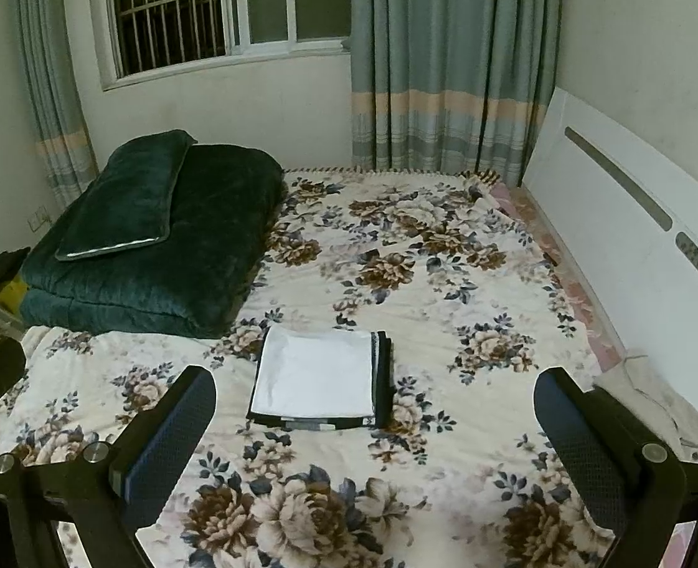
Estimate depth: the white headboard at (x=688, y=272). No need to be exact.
64 cm.
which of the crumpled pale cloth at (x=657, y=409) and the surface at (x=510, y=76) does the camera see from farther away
The surface at (x=510, y=76).
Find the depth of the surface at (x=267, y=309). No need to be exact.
99 cm.
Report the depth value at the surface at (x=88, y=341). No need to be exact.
90 cm.
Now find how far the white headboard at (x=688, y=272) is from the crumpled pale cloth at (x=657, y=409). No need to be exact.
34 cm.
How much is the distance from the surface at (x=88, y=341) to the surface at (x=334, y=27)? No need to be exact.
157 cm.
